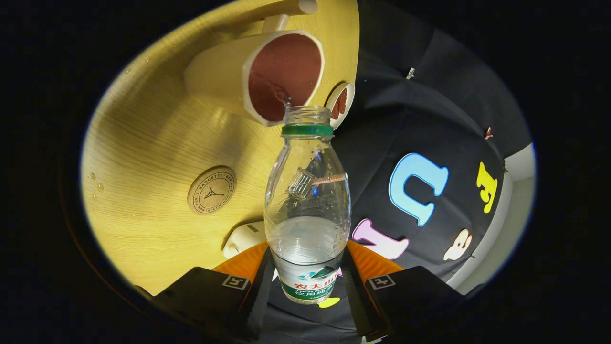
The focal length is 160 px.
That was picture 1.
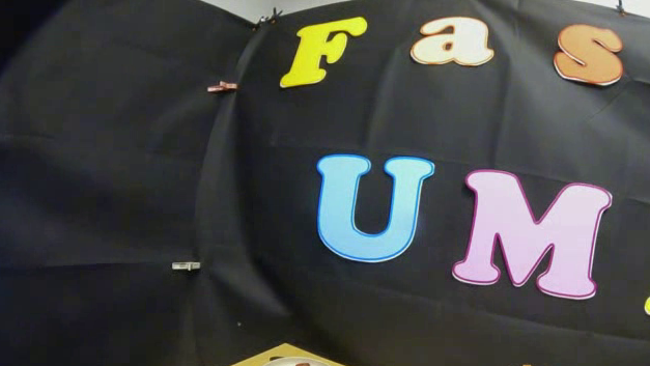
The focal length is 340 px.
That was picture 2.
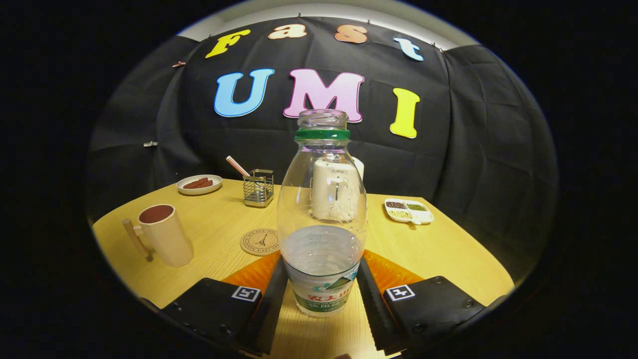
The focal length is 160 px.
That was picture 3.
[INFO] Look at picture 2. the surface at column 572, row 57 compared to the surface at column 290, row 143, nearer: surface at column 572, row 57
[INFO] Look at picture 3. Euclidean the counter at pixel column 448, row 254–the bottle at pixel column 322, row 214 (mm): 382
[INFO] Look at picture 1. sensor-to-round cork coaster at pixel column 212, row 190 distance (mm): 236
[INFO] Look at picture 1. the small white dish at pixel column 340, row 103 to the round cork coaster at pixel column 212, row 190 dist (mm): 481
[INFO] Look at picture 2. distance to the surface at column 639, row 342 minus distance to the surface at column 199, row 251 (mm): -745
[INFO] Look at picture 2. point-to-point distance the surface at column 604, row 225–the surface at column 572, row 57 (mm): 551
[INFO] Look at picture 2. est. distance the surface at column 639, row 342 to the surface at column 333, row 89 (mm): 1183
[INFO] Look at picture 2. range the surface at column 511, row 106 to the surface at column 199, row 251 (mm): 1121
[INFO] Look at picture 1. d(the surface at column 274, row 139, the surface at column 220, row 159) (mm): 141
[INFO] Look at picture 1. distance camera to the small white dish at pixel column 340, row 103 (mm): 471
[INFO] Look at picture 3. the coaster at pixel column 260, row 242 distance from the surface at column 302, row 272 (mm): 221
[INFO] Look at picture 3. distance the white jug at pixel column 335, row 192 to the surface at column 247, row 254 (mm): 250
